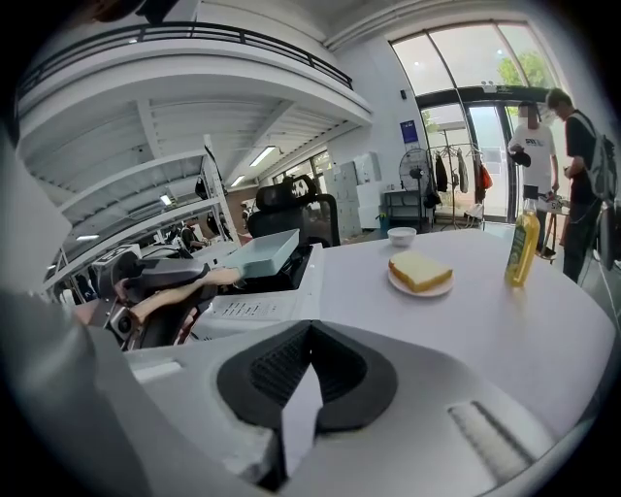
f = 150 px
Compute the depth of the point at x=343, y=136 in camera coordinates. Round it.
303 centimeters.
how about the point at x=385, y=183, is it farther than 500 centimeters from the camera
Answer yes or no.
No.
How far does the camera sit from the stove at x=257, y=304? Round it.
22 centimeters.
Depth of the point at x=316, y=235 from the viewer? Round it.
81 centimeters.
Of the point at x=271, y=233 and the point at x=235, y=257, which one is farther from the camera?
The point at x=271, y=233.
